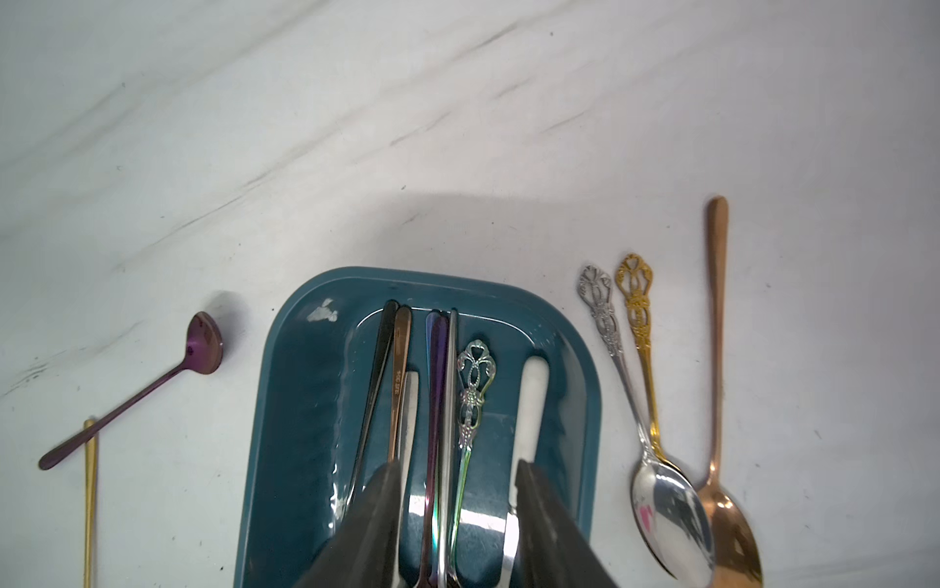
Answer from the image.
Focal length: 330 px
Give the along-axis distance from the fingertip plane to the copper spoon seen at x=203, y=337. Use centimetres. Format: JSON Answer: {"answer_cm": 13.0}
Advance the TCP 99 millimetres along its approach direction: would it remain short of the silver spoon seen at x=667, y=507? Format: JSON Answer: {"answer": false}
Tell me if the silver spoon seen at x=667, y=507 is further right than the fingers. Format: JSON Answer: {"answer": true}
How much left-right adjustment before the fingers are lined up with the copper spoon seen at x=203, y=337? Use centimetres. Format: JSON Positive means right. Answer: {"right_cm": -18.0}
